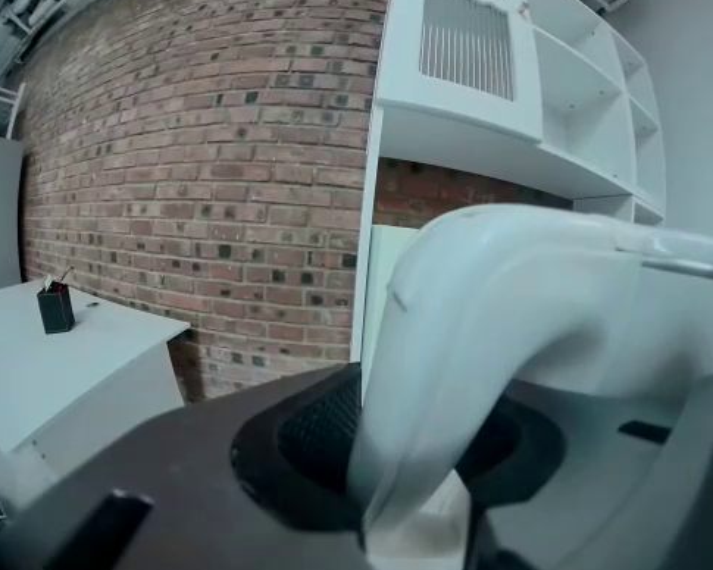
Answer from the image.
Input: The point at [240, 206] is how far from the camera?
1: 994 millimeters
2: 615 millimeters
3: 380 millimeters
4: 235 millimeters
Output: 2
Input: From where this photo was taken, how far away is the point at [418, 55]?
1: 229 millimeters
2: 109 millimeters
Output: 1
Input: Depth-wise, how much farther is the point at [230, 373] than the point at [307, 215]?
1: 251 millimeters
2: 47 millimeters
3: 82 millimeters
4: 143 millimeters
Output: 4
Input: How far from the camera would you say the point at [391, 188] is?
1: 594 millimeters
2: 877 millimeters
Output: 1
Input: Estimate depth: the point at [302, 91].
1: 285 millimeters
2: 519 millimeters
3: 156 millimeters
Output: 2
